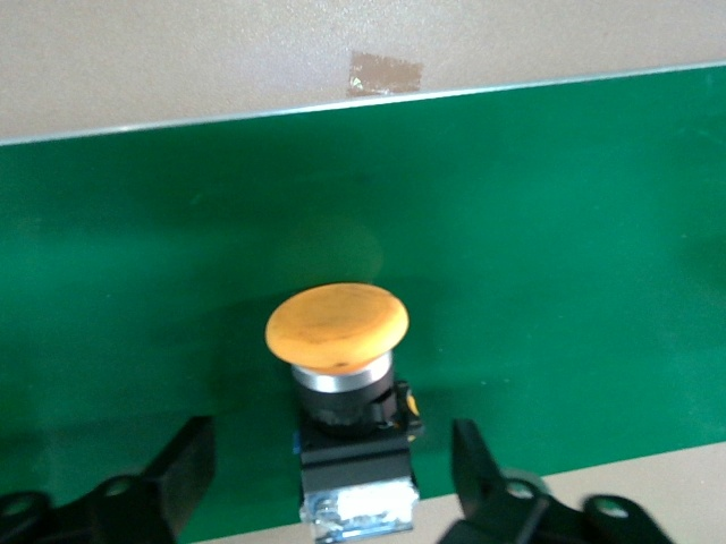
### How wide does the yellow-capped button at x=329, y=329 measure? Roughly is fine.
3 cm

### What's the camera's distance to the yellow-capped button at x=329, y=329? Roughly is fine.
12 cm

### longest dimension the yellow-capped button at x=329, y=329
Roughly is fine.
4 cm

